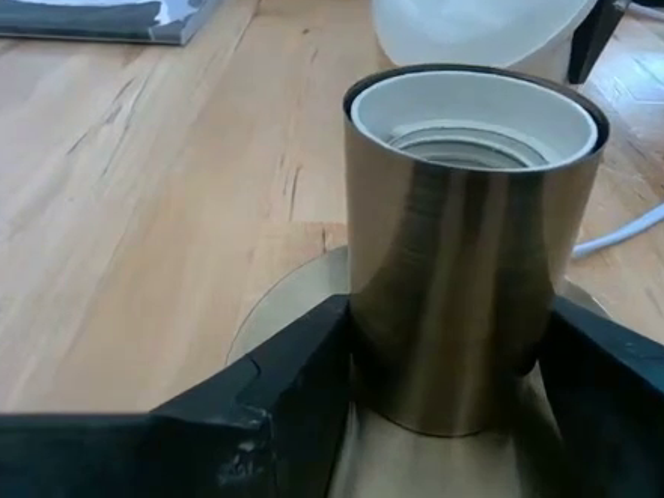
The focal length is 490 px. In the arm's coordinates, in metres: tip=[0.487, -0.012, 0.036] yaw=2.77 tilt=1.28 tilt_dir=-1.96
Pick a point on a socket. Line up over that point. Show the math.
Socket: pixel (466, 242)
Where the gripper would land: (451, 316)
Offset right in the image ≈ -0.003 m
Offset up in the image ≈ -0.018 m (measured parallel to the ground, though from here the point appears above the landing spot)
Image right, in the arm's axes = (cos(yaw), sin(yaw)) = (cos(2.77), sin(2.77)) = (-0.932, 0.363)
Image up, in the arm's axes = (-sin(yaw), cos(yaw)) = (-0.363, -0.932)
Move = offset right × image right + offset up × image up = -0.003 × (-0.932, 0.363) + (-0.018) × (-0.363, -0.932) = (0.009, 0.016) m
New position = tip + move = (0.487, -0.012) + (0.009, 0.016) = (0.496, 0.004) m
Distance to move = √(0.009² + 0.016²) = 0.018 m
Lined up before moving (within 0.02 m)? 0.018 < 0.02, so yes
